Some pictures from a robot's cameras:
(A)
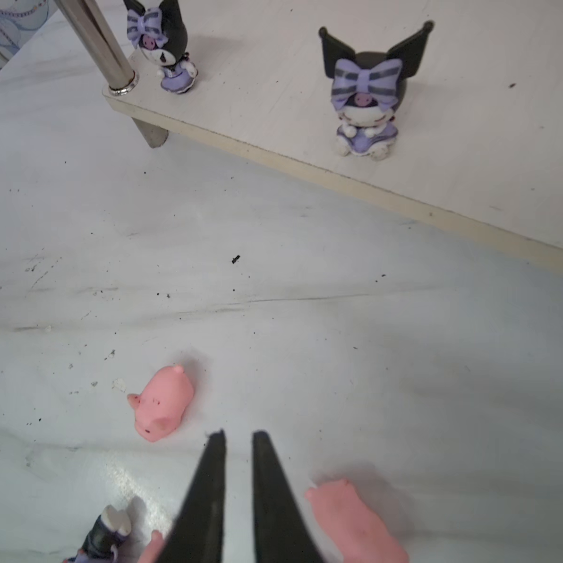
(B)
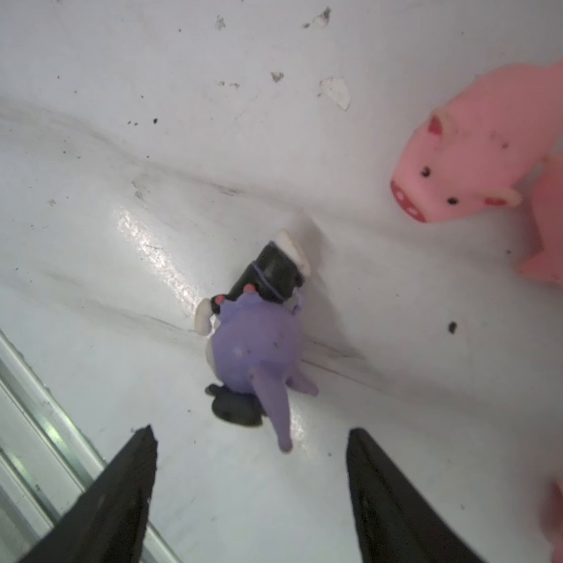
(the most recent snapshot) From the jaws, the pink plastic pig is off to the right as seen in the photo.
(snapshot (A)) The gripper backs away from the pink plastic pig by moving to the right.
